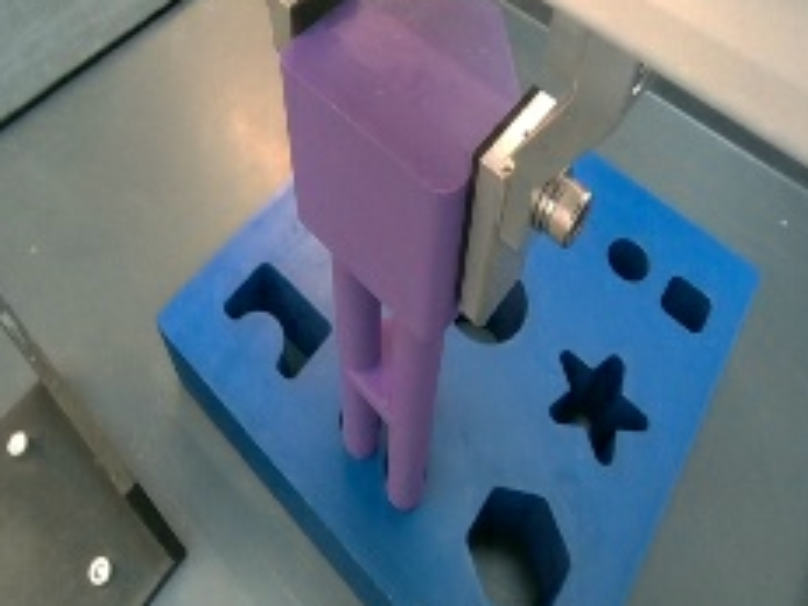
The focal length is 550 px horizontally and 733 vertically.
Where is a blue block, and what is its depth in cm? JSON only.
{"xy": [634, 327], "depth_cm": 27.4}
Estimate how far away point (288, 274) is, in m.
0.28
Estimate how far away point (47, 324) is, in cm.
32.9
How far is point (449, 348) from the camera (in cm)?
26.8
